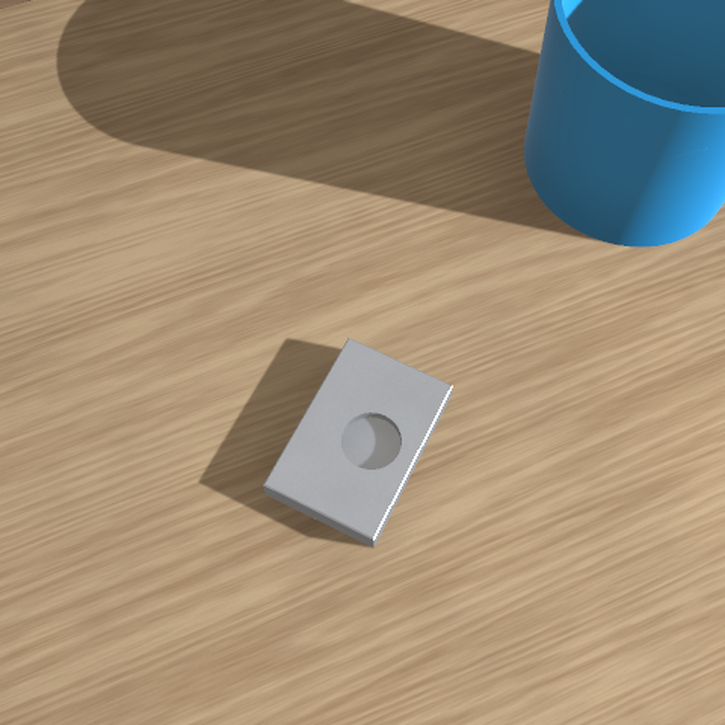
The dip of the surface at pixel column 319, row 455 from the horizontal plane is 0°.
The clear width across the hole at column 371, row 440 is 2.0 cm.
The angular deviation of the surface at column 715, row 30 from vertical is 3°.
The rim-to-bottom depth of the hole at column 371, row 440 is 0.4 cm.
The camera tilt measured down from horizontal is 65°.
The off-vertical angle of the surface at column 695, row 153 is 3°.
